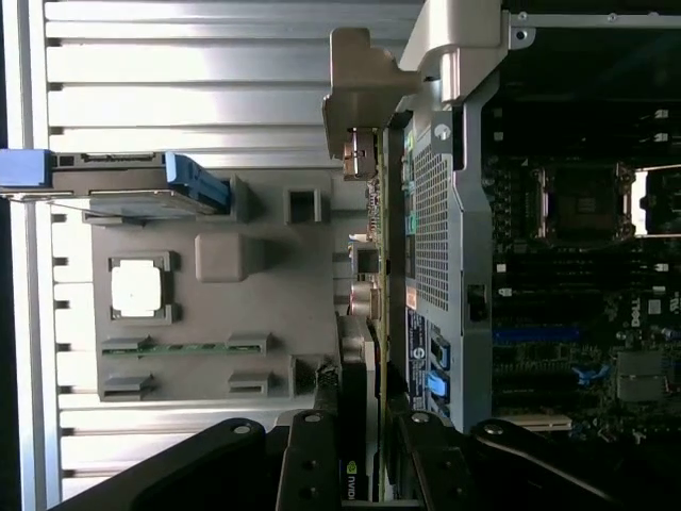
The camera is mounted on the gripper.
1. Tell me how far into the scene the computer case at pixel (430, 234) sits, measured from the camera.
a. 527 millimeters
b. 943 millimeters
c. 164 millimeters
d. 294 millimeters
d
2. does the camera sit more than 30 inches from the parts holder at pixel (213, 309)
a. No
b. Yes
a
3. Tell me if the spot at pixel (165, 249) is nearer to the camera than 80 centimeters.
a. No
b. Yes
b
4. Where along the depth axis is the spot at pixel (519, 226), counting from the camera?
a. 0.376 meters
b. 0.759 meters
a
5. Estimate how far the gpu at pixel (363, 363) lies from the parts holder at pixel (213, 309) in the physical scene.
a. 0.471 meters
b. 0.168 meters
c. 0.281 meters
c
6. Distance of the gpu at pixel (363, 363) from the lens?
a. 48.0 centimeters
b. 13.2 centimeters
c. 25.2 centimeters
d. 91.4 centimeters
b
